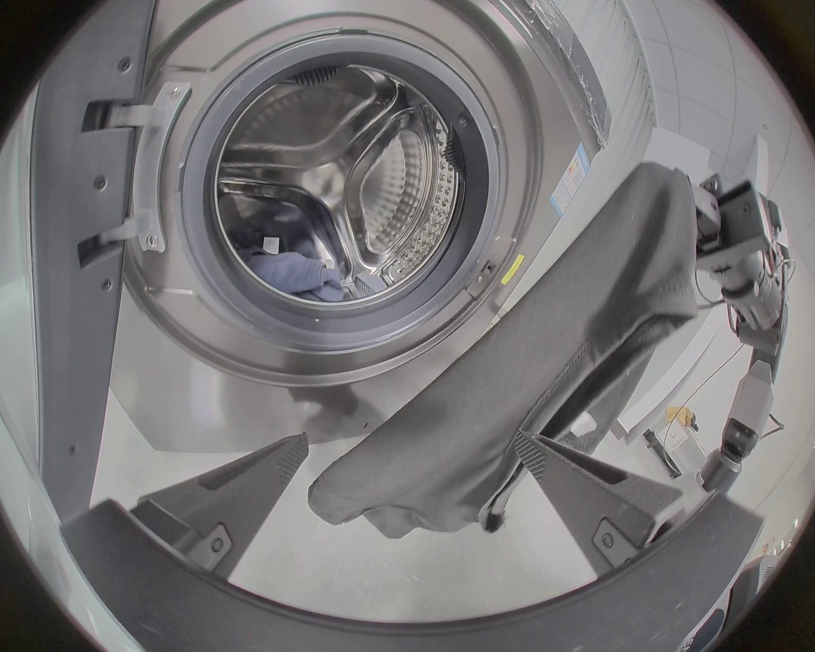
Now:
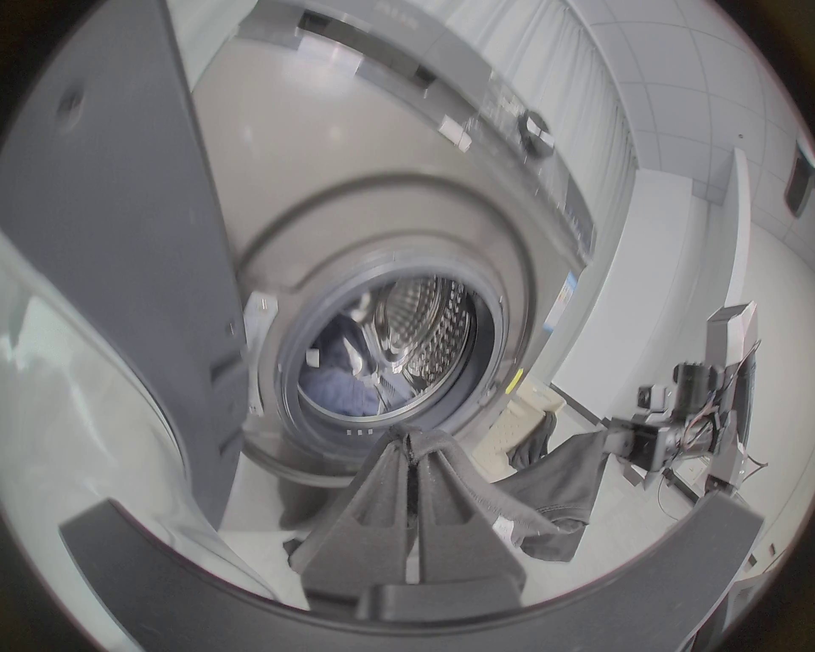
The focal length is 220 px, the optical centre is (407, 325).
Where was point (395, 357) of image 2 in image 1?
[373, 258]
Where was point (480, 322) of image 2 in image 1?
[470, 173]
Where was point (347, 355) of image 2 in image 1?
[316, 253]
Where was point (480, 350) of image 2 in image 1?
[471, 209]
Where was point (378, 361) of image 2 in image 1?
[354, 263]
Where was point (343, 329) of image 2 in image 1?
[311, 218]
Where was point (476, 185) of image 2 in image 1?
out of view
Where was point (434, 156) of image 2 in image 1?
out of view
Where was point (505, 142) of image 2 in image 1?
out of view
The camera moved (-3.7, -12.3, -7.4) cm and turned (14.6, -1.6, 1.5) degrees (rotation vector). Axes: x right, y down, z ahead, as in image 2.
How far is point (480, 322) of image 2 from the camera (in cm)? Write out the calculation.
Match in image 1: (470, 173)
Lens distortion: too large to triangulate
Estimated depth ≈ 34.3 cm
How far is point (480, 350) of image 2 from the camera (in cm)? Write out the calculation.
Match in image 1: (471, 209)
Lens distortion: too large to triangulate
Estimated depth ≈ 35.9 cm
